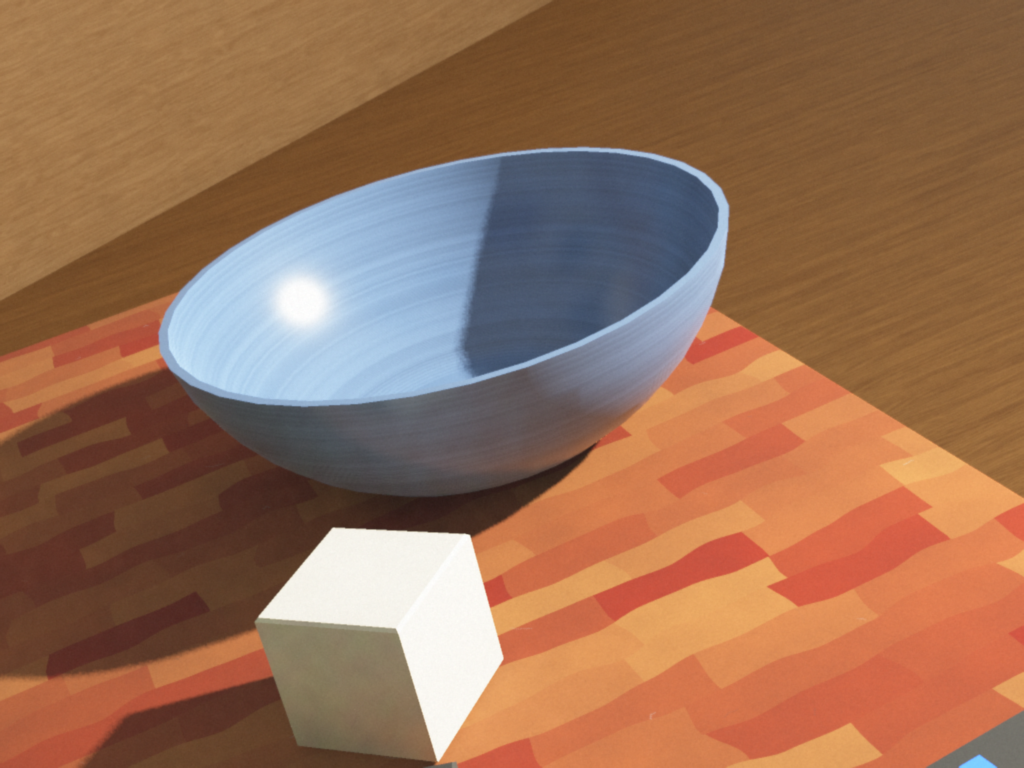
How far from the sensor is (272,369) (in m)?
0.573

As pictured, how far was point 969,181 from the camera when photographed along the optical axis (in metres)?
2.964

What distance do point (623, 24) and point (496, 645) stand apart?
4.018 m

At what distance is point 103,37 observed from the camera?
3.612m

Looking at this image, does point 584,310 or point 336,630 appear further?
point 584,310

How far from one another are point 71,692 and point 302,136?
3.684 m

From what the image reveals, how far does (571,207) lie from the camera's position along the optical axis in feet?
1.965

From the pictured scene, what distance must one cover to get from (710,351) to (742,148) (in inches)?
112.00

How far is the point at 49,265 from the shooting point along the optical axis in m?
3.593

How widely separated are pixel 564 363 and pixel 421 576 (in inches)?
3.10

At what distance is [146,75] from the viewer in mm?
3709

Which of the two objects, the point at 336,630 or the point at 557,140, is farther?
the point at 557,140

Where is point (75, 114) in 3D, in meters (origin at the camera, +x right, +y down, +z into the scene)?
(-0.926, -0.572, 3.588)

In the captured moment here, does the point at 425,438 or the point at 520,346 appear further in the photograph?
the point at 520,346

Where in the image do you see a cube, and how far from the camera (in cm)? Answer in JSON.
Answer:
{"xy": [382, 642], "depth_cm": 39.5}

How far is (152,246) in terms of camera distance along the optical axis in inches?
141.99

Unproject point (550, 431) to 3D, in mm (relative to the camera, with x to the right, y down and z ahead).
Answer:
(11, 13, 474)

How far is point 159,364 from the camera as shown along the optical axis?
2.177ft
